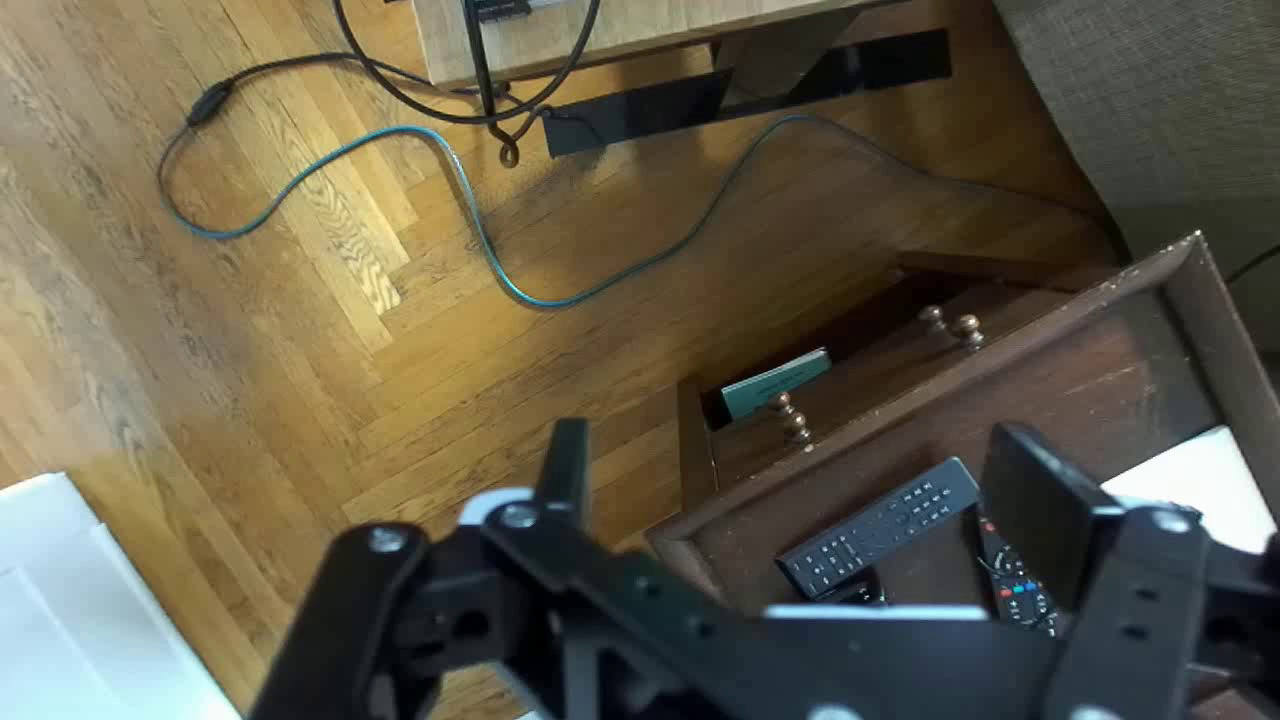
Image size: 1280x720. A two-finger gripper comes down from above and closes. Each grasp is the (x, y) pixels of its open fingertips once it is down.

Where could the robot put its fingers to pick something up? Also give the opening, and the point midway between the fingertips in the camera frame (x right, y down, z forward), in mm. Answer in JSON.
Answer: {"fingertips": [[869, 484], [917, 546]], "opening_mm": 72, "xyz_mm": [214, 132, 635]}

